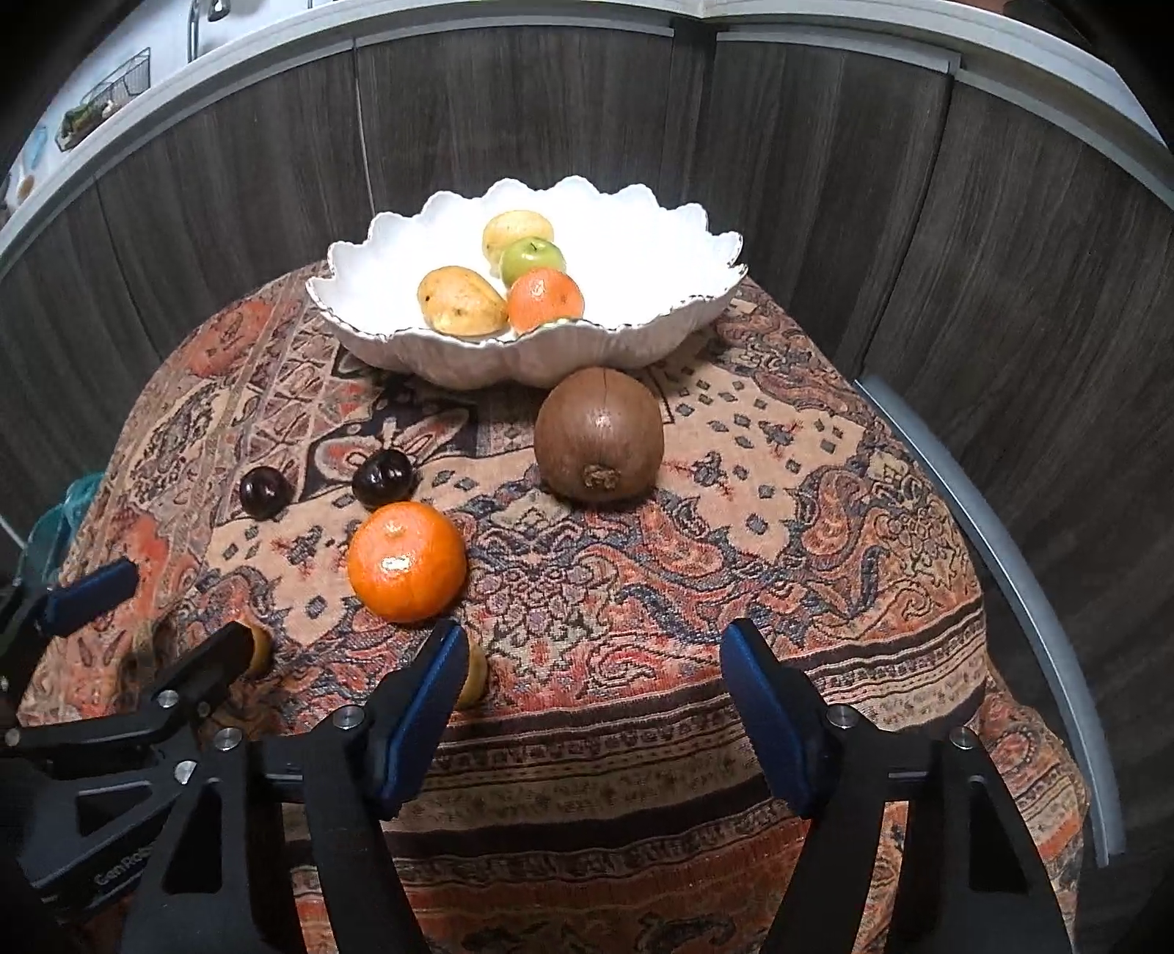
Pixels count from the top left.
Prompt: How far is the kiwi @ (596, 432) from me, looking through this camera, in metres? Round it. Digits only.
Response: 0.17

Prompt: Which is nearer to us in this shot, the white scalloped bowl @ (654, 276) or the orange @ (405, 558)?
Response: orange

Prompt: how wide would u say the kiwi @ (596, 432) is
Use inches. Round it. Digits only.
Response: 2

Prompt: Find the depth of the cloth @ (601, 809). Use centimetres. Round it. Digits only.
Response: 12

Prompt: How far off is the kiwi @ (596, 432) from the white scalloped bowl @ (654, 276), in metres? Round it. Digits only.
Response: 0.20

